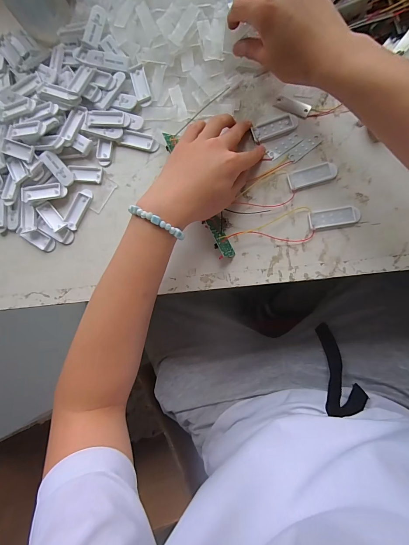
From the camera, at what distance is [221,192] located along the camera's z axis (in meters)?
0.29

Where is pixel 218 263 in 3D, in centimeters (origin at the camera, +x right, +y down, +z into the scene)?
(1.8, -1.2, 35.0)

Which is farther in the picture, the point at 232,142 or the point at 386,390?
the point at 386,390

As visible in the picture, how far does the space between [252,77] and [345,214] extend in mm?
217

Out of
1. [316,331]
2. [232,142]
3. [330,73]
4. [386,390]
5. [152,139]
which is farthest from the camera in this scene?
[316,331]

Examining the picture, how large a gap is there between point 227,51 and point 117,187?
8.65 inches

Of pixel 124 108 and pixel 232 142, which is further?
pixel 124 108

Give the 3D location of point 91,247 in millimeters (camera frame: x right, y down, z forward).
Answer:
(-152, -34, 381)

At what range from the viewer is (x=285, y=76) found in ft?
0.96

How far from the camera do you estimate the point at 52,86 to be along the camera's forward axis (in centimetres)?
37.8

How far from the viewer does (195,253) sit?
0.36 m

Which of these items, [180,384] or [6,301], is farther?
[180,384]

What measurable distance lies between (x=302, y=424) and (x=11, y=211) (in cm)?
47.7

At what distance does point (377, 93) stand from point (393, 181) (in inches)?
4.68

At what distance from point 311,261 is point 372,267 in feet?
0.22

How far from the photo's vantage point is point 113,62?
0.38m

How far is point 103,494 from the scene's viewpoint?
8.96 inches

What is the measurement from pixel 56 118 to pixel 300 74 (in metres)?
0.31

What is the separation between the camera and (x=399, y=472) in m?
0.23

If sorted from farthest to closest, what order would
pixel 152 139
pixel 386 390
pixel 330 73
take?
pixel 386 390 > pixel 152 139 > pixel 330 73

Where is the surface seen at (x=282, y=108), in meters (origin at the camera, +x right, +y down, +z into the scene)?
(0.100, -0.209, 0.357)

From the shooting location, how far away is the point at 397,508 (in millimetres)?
206

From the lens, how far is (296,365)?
0.49 metres
